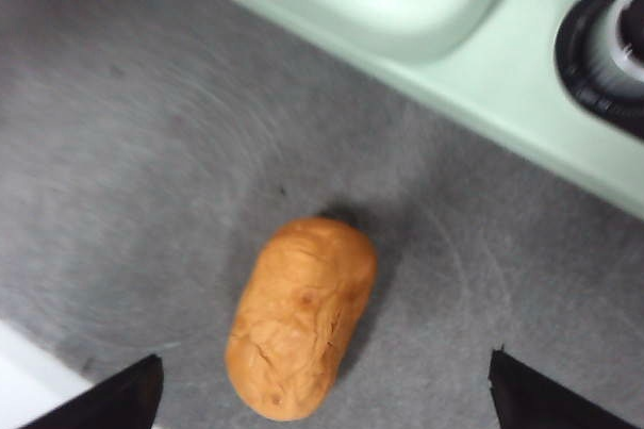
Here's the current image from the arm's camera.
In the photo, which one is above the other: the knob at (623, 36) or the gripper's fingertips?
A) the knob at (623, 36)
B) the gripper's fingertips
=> A) the knob at (623, 36)
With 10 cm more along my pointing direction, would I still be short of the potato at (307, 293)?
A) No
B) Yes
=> A) No
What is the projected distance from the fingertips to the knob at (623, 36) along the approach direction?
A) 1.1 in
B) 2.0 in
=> B) 2.0 in
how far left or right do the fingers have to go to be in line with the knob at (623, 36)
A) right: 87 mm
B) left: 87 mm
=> A) right: 87 mm
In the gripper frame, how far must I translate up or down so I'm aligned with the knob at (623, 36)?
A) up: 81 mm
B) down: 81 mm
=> A) up: 81 mm
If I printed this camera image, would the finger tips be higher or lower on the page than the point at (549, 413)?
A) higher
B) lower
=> A) higher
